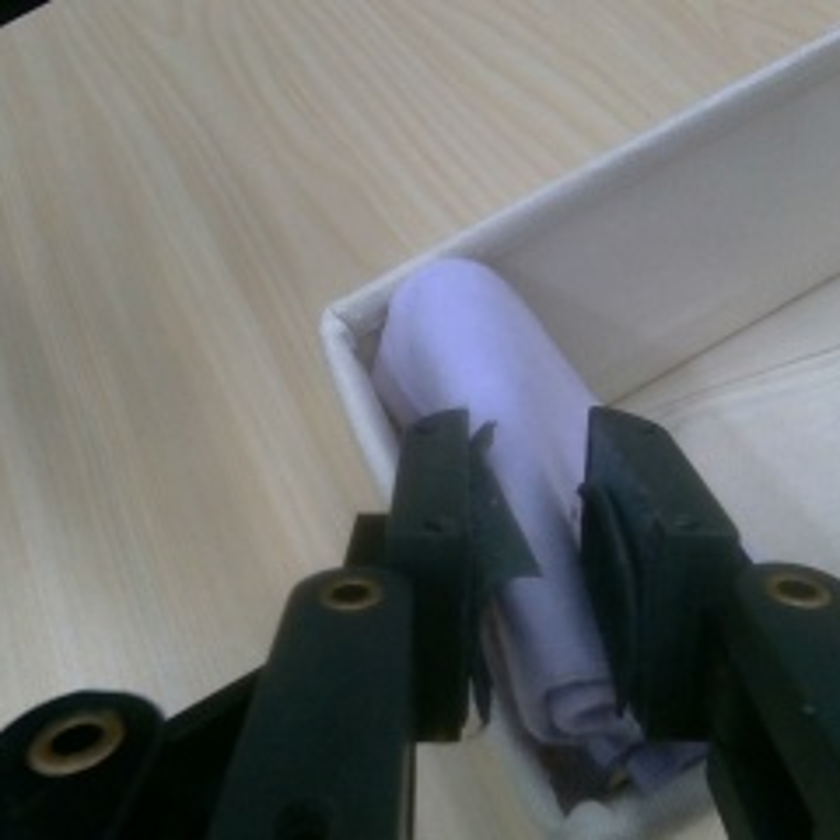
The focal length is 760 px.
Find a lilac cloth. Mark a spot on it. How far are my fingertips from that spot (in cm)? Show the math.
Where the fingertips would meet: at (517, 464), depth ≈ 11.2 cm
Lilac cloth: at (470, 358), depth ≈ 11.2 cm
Ahead = object depth − fingertip depth = 11.2 − 11.2 = 0.0 cm
Right of the fingertips ≈ -0.7 cm
Down from the fingertips ≈ -1.5 cm
Straight-line distance = √(ahead² + right² + down²) = √(0.0² + (-0.7)² + (-1.5)²) = 1.7 cm
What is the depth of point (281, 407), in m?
0.255
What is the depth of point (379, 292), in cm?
12.8
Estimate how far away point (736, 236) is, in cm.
18.5
